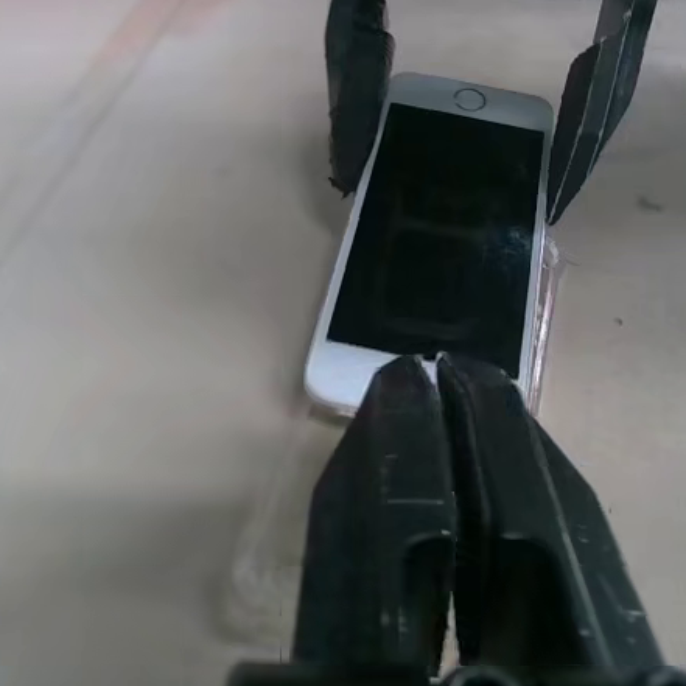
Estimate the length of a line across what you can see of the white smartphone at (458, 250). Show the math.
True size: about 5.3 cm
Edges: (342, 240), (540, 258)
Size in the image = sqrt((540 - 342)^2 + (258 - 240)^2) = 199 px
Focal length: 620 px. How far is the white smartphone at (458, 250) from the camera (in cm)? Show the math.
Distance from the camera = focal length * true size / size in the image = 620 * 5.3 / 199 = 16.5 cm
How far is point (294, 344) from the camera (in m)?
0.160
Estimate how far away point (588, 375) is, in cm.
15.4
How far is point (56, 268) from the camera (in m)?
0.182
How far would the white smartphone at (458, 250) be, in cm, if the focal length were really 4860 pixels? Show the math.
Distance from the camera = focal length * true size / size in the image = 4860 * 5.3 / 199 = 129.4 cm
